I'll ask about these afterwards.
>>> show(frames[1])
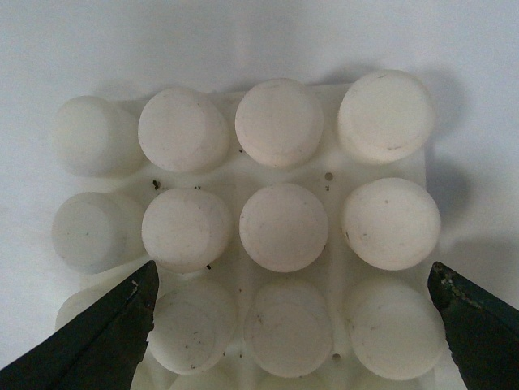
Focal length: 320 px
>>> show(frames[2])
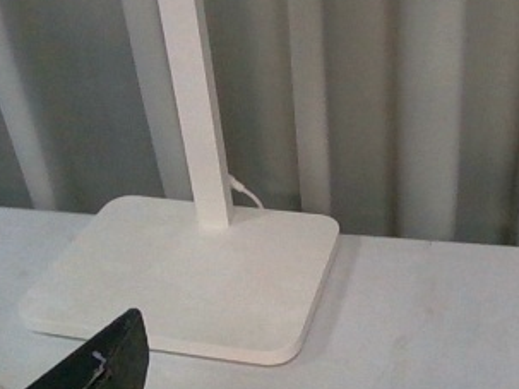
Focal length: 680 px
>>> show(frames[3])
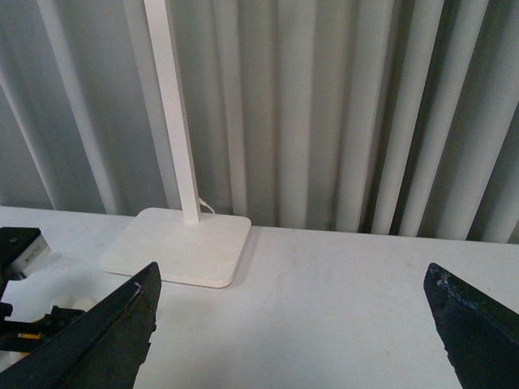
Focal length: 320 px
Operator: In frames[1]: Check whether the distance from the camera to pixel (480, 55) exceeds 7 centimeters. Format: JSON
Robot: {"answer": true}
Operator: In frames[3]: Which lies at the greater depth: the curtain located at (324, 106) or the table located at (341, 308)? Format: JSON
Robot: {"answer": "curtain"}
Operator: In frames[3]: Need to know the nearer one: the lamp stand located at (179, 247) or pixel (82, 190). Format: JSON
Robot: {"answer": "lamp stand located at (179, 247)"}
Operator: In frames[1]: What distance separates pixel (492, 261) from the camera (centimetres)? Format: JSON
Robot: {"answer_cm": 10.3}
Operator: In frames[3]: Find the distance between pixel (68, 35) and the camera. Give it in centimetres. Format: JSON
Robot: {"answer_cm": 50.9}
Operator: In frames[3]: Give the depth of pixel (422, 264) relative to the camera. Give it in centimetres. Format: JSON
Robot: {"answer_cm": 50.3}
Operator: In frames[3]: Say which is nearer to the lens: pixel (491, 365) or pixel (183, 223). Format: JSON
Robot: {"answer": "pixel (491, 365)"}
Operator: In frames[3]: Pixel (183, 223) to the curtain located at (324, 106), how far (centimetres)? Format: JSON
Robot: {"answer_cm": 31.5}
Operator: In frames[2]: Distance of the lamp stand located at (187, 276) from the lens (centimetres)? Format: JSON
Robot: {"answer_cm": 53.7}
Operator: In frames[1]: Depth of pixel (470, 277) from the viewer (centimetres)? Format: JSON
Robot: {"answer_cm": 10.4}
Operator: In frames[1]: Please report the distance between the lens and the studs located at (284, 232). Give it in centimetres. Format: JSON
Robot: {"answer_cm": 9.1}
